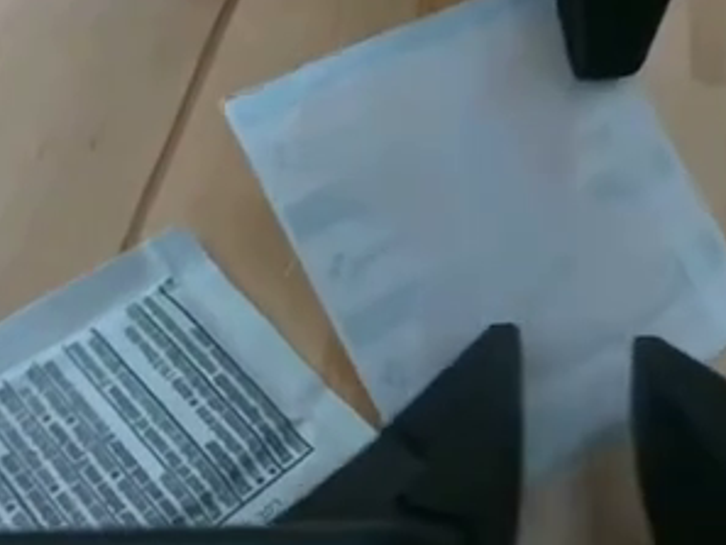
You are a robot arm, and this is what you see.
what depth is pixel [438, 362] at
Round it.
0.11 meters

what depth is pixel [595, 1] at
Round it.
0.11 meters

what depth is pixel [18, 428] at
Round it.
0.11 meters

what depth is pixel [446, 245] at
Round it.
0.12 meters

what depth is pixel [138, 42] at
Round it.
0.15 meters

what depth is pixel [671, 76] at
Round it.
0.14 meters

